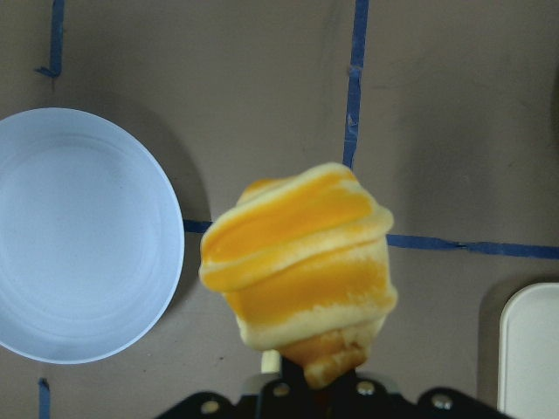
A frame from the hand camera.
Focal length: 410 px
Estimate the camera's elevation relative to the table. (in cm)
32.5
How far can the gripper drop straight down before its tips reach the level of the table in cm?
16.9
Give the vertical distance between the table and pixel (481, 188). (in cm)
0.0
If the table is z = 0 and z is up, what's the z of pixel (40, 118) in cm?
2.2
